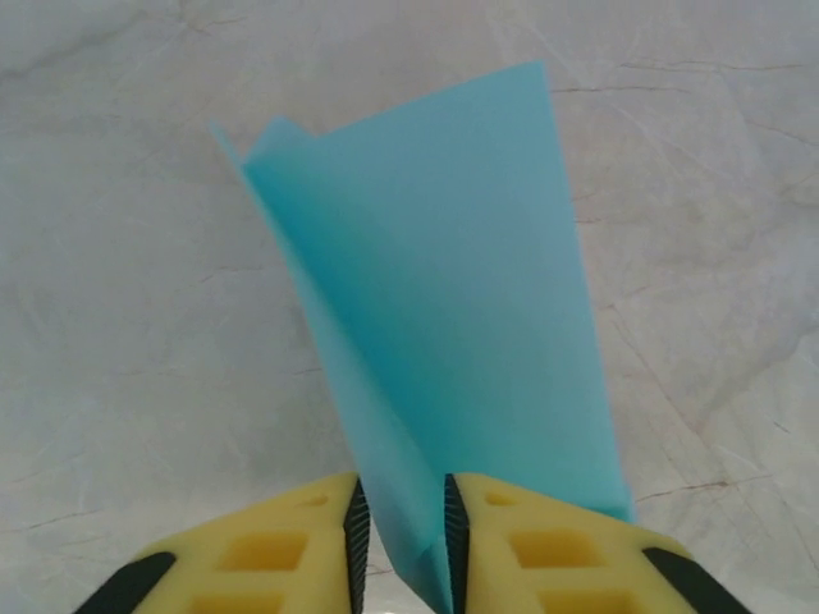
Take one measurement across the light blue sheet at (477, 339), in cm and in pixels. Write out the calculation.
True size ≈ 7.1 cm
Opposite edges: (326, 373), (590, 314)
Size in the image = √((590 − 326)² + (373 − 314)²) = 271 px
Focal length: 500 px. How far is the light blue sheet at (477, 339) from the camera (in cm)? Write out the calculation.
Depth = focal length × true size ÷ size in the image = 500 × 7.1 ÷ 271 = 13.1 cm
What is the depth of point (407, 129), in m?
0.130
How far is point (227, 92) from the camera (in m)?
0.128
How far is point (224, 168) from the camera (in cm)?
12.7
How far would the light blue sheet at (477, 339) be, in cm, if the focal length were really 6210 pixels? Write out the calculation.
Depth = focal length × true size ÷ size in the image = 6210 × 7.1 ÷ 271 = 162.7 cm
